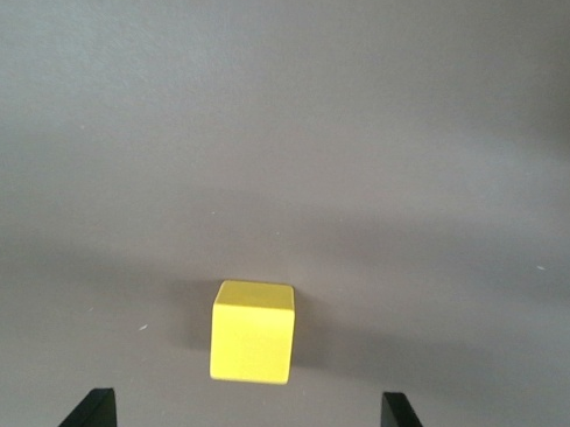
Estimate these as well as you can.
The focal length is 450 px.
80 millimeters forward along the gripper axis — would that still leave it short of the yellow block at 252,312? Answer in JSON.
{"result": true}

